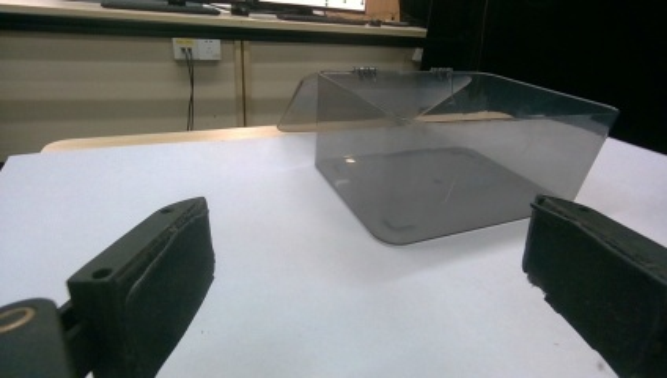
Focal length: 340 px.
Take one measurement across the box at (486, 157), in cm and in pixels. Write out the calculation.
True size ≈ 25.7 cm
Edges: (316, 154), (594, 160)
Size in the image = √((594 - 316)² + (160 - 154)²) = 278 px
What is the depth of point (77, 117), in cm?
123.3
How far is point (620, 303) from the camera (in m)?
0.065
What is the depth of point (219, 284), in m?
0.212
